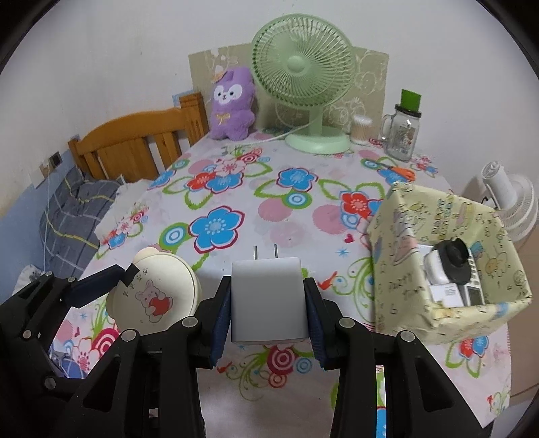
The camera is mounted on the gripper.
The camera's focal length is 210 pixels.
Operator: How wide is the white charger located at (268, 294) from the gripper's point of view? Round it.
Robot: Approx. 4 centimetres.
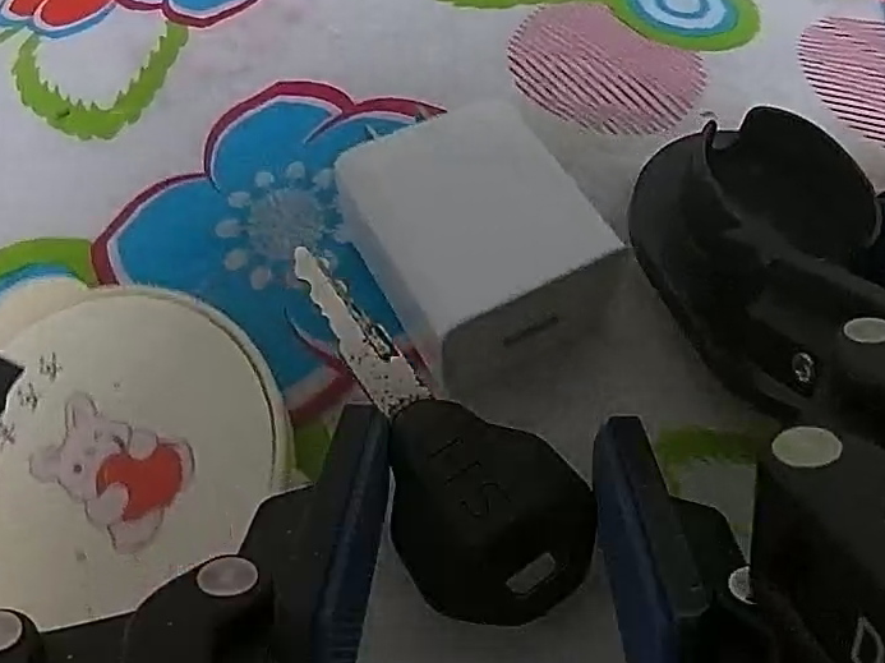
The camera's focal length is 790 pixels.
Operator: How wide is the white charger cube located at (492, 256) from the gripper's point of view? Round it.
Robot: Approx. 4 centimetres.
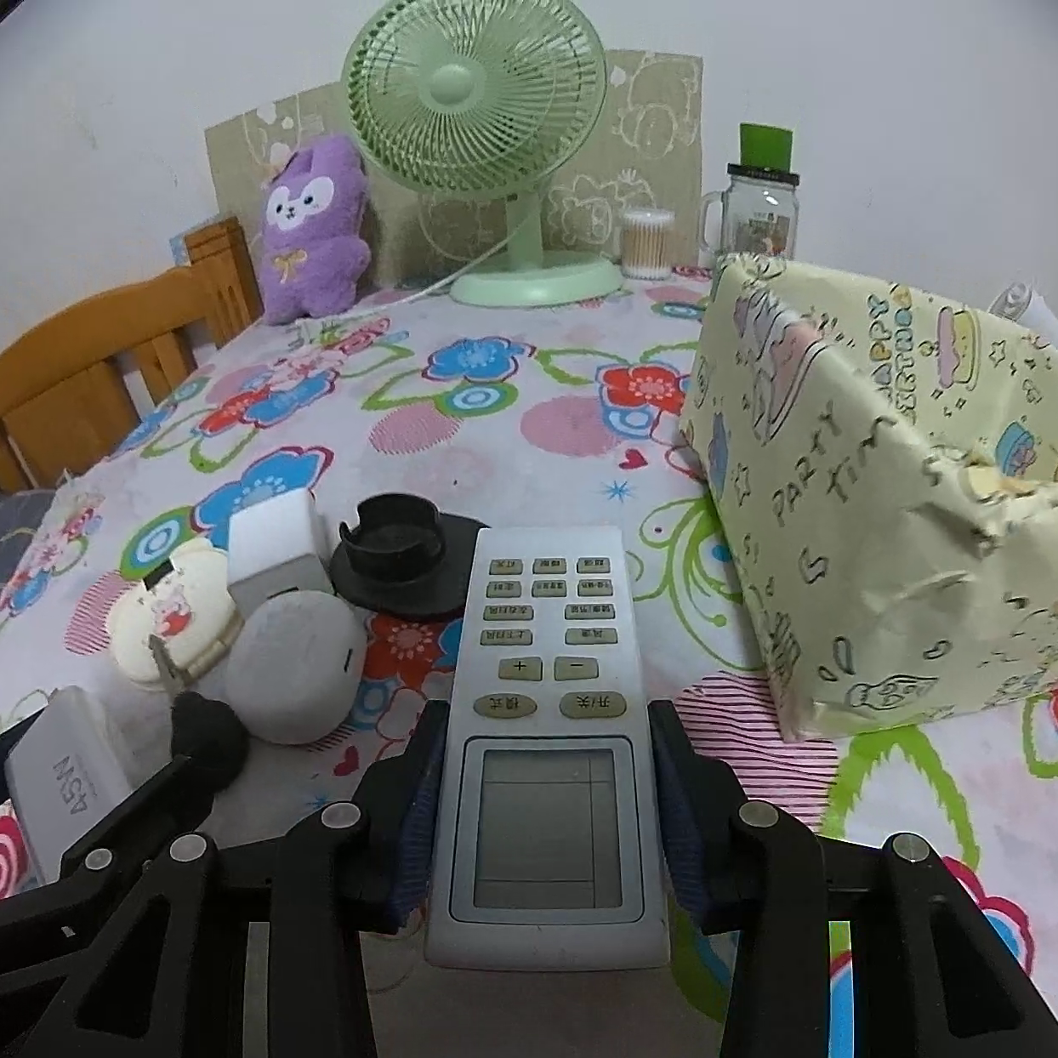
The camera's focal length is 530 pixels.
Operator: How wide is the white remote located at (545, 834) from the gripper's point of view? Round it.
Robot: Approx. 4 centimetres.
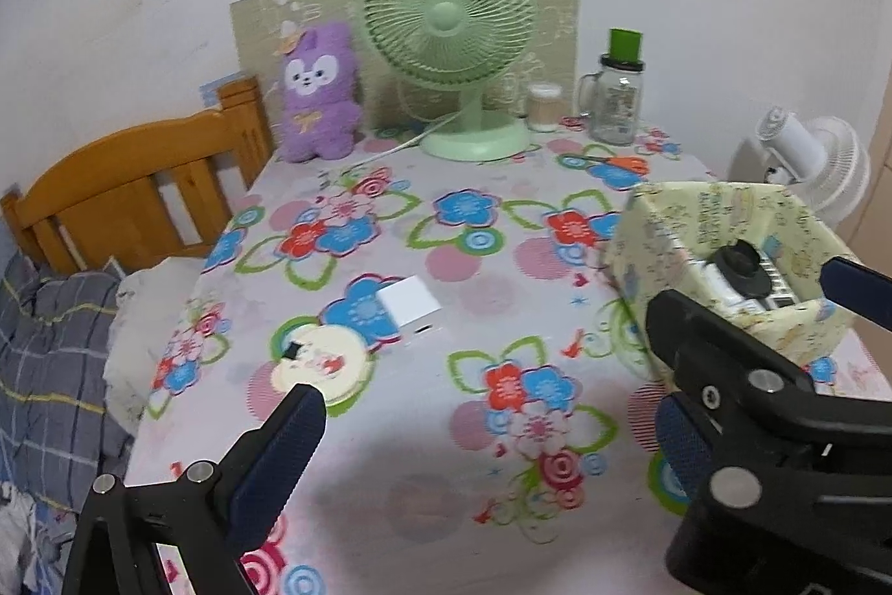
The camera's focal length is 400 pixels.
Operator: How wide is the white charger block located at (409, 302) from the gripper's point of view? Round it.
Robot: Approx. 4 centimetres.
